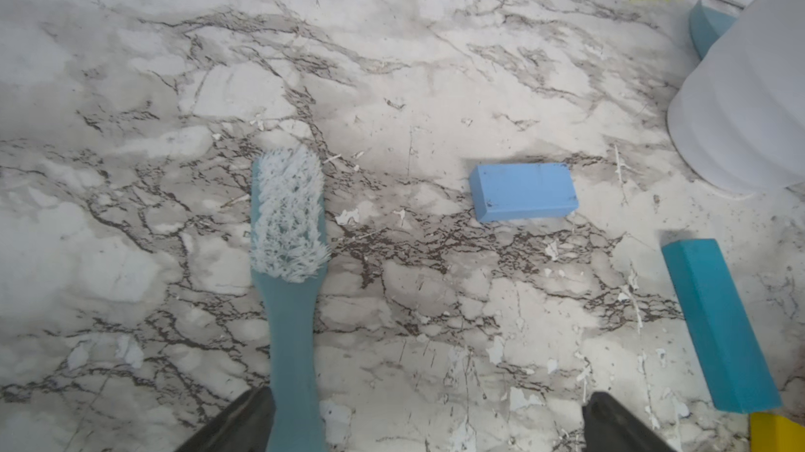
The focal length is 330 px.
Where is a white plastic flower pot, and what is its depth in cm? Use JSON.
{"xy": [777, 112], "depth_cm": 18.5}
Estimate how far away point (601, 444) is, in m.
0.086
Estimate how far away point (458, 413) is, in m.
0.157
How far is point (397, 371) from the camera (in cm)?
15.8
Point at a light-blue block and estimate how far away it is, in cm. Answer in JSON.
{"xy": [732, 359], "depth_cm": 17.9}
